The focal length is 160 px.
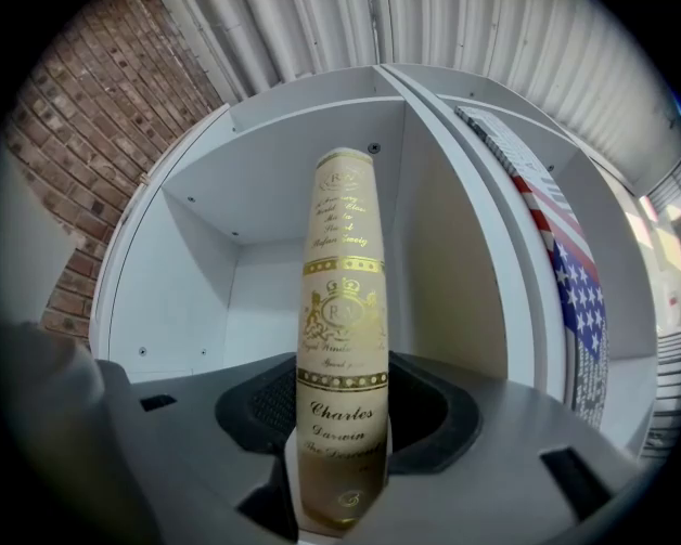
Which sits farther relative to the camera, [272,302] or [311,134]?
[272,302]

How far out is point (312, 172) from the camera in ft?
0.658

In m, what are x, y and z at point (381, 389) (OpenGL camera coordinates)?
(0.020, -0.057, -0.069)

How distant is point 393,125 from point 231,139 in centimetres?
18.8

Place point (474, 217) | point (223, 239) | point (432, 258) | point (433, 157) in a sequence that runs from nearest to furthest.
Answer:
point (474, 217) < point (433, 157) < point (432, 258) < point (223, 239)

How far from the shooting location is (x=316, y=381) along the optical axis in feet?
0.219

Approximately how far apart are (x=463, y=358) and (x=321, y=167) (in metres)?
0.150

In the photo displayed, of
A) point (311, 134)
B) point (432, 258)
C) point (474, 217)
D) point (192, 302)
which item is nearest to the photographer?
point (474, 217)

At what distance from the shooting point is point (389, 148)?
16.1 cm

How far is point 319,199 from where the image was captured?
9.8 centimetres

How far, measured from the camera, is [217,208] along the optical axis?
25.6 cm

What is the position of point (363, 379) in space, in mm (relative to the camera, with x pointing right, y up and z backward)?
(10, -49, -66)

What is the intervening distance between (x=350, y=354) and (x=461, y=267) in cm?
7.2

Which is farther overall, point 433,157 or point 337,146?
point 337,146

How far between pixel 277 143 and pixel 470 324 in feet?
0.799

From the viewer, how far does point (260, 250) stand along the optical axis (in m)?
0.376

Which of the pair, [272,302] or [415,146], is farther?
[272,302]

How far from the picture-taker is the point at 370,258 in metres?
0.084

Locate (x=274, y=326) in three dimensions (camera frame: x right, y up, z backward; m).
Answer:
(-0.134, -0.111, -0.314)

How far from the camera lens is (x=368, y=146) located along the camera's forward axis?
162mm

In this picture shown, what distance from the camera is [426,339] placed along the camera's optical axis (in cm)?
12.7

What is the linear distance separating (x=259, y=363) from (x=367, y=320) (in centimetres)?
5.8

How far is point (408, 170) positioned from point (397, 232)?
0.113 meters
